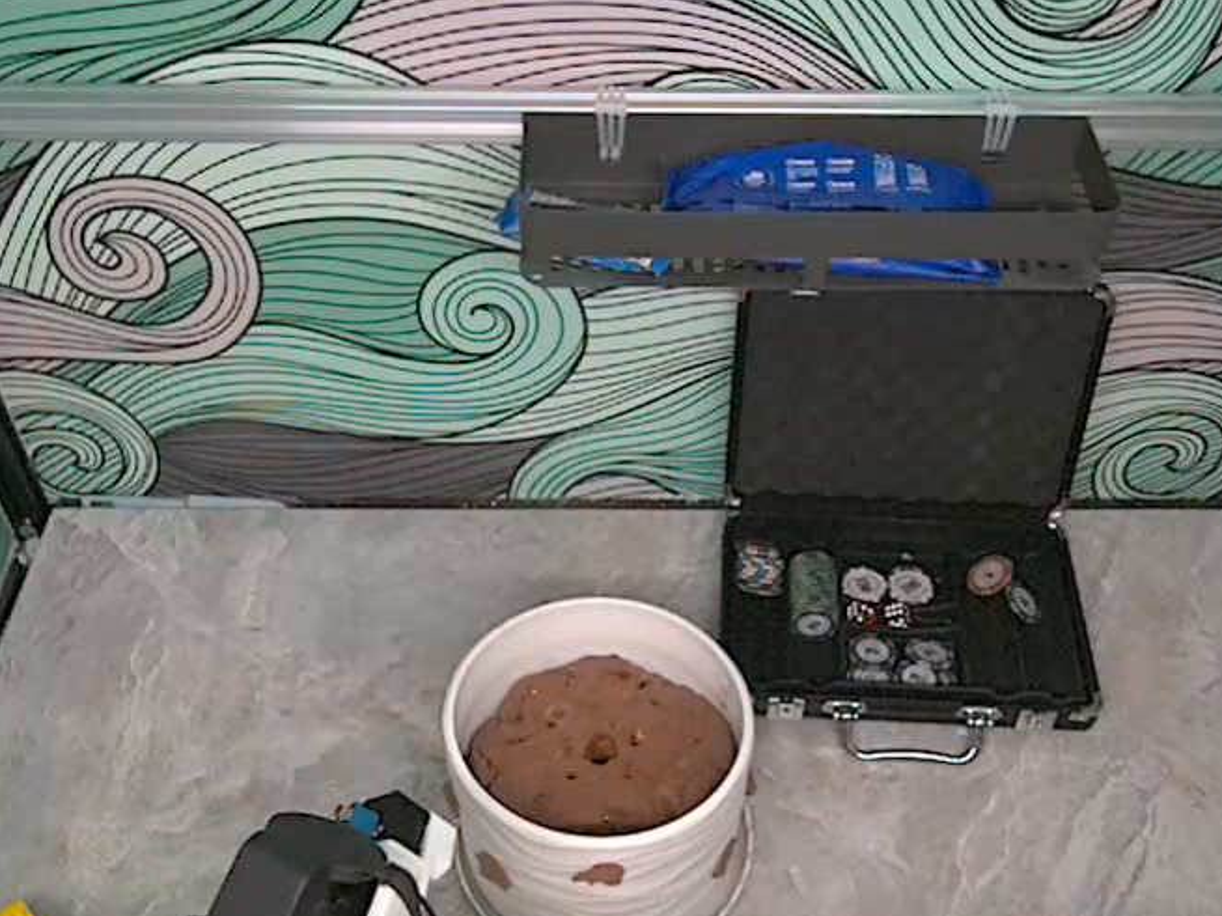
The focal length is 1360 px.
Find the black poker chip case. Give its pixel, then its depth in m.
(898, 555), 1.185 m
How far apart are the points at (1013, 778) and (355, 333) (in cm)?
64.8
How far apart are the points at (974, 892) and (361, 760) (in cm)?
47.6
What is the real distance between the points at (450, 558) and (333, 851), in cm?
62.2
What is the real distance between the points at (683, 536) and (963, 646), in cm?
26.8
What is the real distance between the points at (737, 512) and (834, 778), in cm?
26.5
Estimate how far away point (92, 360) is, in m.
1.158
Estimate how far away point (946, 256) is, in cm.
90.5
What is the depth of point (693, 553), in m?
1.205
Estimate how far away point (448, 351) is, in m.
1.156
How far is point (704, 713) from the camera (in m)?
0.951
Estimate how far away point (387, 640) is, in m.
1.141
